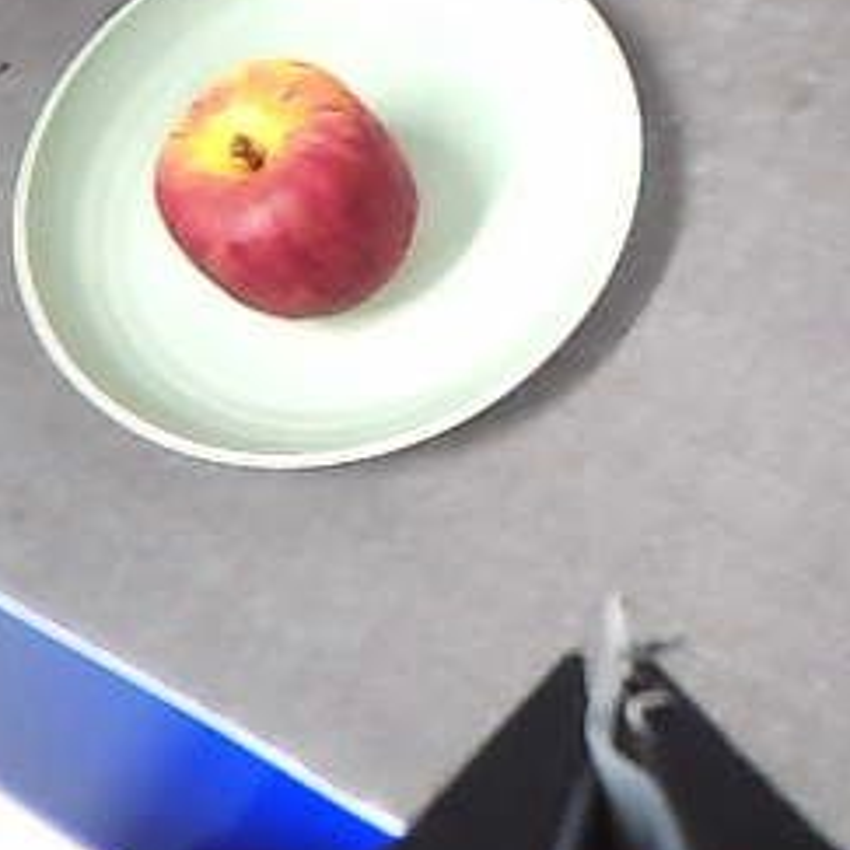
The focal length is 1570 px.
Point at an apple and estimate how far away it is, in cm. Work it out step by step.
Position in the image: (285, 187)
Edges: (195, 98), (382, 286)
Apparent size = √((382 − 195)² + (286 − 98)²) = 265 px
Actual size ≈ 7.6 cm
Depth = focal length × actual size ÷ apparent size = 1570 × 7.6 ÷ 265 = 45.0 cm
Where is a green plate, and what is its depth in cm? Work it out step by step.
Position in the image: (494, 71)
Edges: (19, 190), (634, 190)
Apparent size = 634 − 19 = 615 px
Actual size ≈ 19.4 cm
Depth = focal length × actual size ÷ apparent size = 1570 × 19.4 ÷ 615 = 49.5 cm
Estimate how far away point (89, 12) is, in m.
0.56
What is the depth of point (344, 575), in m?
0.47
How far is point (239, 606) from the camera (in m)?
0.47
